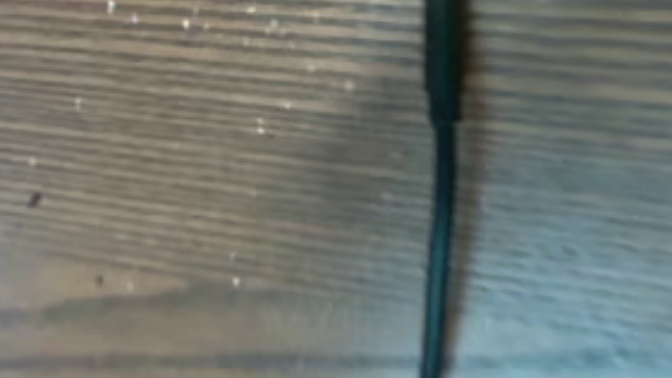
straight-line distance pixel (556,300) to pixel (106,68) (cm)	12.1
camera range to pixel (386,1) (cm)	16.3
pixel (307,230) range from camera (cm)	18.9
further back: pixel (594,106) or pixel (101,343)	pixel (101,343)
